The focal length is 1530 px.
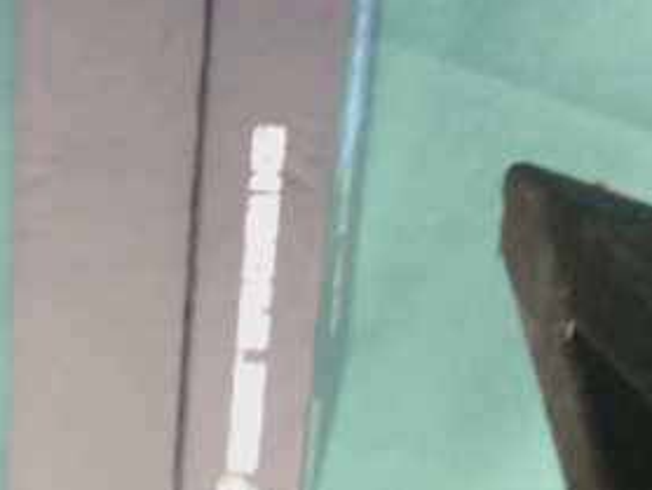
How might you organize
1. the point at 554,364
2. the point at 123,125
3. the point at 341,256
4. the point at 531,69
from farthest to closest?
the point at 531,69
the point at 341,256
the point at 123,125
the point at 554,364

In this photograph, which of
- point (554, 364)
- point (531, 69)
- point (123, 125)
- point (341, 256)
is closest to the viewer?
point (554, 364)

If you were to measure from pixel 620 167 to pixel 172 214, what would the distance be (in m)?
0.12

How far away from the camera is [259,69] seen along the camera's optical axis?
230 mm

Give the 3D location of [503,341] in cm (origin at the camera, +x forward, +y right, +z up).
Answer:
(34.1, 3.9, -2.1)

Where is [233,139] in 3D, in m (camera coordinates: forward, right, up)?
(0.235, -0.014, 0.016)

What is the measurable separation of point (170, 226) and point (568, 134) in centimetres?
11.2

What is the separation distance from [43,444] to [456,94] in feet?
0.39

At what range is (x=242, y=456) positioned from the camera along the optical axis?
0.839 ft

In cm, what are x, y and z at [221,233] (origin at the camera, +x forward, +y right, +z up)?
(24.1, -1.6, 0.2)

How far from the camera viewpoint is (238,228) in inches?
9.46

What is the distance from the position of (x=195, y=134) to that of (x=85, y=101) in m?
0.02

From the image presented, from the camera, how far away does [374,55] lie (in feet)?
1.00

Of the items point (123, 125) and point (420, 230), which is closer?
point (123, 125)

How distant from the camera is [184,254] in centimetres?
24.3

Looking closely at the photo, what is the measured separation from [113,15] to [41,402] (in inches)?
2.71

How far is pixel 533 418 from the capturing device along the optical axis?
0.35 meters

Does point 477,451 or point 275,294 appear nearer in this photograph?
point 275,294

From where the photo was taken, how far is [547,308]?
145 millimetres

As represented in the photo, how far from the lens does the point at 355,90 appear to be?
0.27 m

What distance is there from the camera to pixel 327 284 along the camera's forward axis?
0.844ft

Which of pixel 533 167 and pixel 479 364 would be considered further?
pixel 479 364
